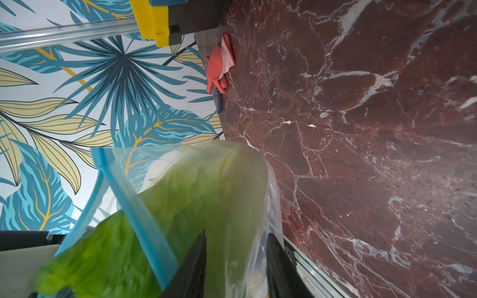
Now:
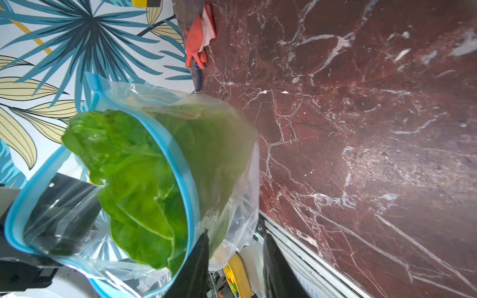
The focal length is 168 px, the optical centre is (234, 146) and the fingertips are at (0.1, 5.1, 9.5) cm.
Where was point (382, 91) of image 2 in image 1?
[443, 141]
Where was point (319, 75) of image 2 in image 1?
[352, 113]
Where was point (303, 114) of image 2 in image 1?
[334, 151]
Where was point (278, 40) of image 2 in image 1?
[302, 72]
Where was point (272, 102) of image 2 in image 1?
[298, 133]
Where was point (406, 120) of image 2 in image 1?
out of view
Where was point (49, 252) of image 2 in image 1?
out of view
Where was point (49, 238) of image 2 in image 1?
out of view
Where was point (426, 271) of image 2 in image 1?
out of view
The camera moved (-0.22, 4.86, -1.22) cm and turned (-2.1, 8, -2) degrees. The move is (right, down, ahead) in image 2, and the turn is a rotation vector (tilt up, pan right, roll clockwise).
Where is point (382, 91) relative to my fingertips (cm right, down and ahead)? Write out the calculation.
In image 1: (443, 141)
Lens distortion: small
Without the rotation = (443, 141) rotated by (2.1, -8, 2) degrees = (392, 142)
Disparity in y = 142 − 91 = 51 px
Pixels from centre = 142 − 146 = -4 px
Depth = (focal length × move down − pixels from centre × move ahead) / disparity = (168 × 4.86 − (-4) × (-1.22)) / 51 = (816.48 − 4.88) / 51 = 811.6 / 51 = 15.9 cm
Right of the camera ≈ 14.2 cm
Down from the camera ≈ -4.9 cm
From the fingertips = (right, down, depth) − fingertips = (14.2, -4.9, 15.9) − (0.1, 5.1, 9.5) = (14.1, -10.0, 6.4) cm
If I closed now, would that point be between the fingertips? no
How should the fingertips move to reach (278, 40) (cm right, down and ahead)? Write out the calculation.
In image 1: (302, 72)
Lens distortion: small, but non-square pixels can throw off triangulation
Estimated depth ≈ 25.6 cm
Right of the camera ≈ 6.8 cm
Down from the camera ≈ -15.1 cm
From the fingertips = (right, down, depth) − fingertips = (6.8, -15.1, 25.6) − (0.1, 5.1, 9.5) = (6.7, -20.2, 16.1) cm
If I closed now, would that point be between the fingertips? no
